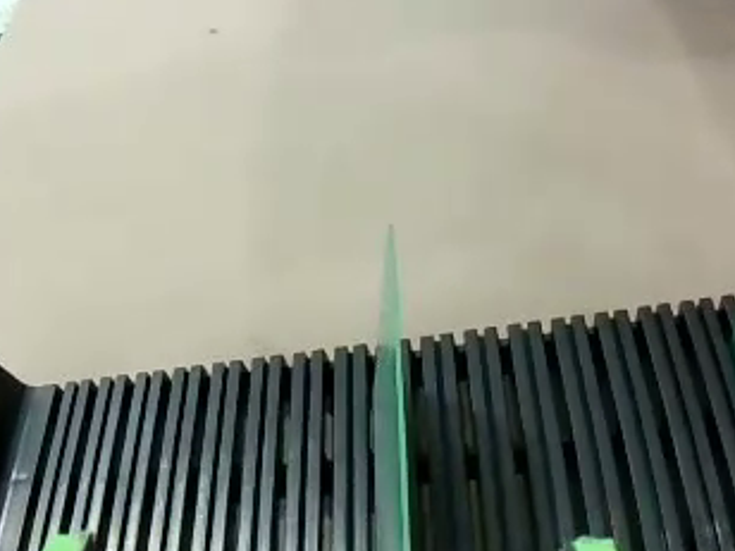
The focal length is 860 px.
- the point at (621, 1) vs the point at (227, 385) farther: the point at (621, 1)
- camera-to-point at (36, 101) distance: 52.7 cm
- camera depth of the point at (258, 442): 29.1 cm
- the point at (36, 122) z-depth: 50.9 cm
